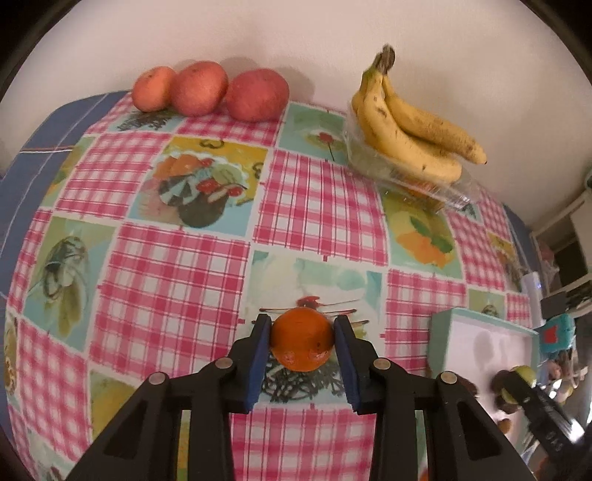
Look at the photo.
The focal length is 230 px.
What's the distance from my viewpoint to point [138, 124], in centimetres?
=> Approximately 19.9 cm
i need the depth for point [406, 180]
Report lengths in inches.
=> Approximately 8.1 in
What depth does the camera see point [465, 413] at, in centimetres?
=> Approximately 4.4 cm
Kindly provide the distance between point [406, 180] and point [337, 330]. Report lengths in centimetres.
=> Approximately 17.9 cm
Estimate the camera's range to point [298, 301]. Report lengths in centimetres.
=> Approximately 17.1 cm
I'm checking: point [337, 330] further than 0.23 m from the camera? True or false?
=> False
